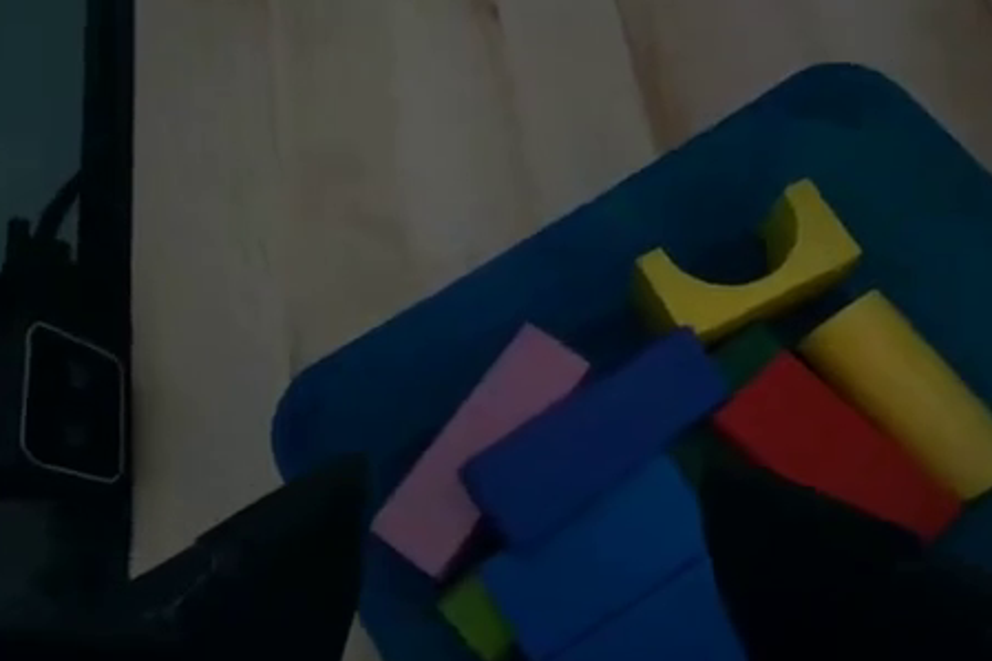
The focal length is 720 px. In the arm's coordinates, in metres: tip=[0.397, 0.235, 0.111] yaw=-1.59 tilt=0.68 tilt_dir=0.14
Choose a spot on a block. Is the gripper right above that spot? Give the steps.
Block: at (425, 522)
Where the gripper would land: (551, 519)
Gap right in the picture ≈ -0.032 m
Gap up in the picture ≈ 0.000 m
Picture right, in the arm's axes = (cos(yaw), sin(yaw)) = (cos(-1.59), sin(-1.59)) = (-0.019, -1.000)
Picture up, in the arm's axes = (-sin(yaw), cos(yaw)) = (1.000, -0.019)
Move = gap right × picture right + gap up × picture up = -0.032 × (-0.019, -1.000) + 0.000 × (1.000, -0.019) = (0.001, 0.032) m
New position = tip + move = (0.397, 0.235) + (0.001, 0.032) = (0.398, 0.267) m
Length of the move = √(0.001² + 0.032²) = 0.032 m
Lined up (within 0.02 m)? 0.032 ≥ 0.02, so no
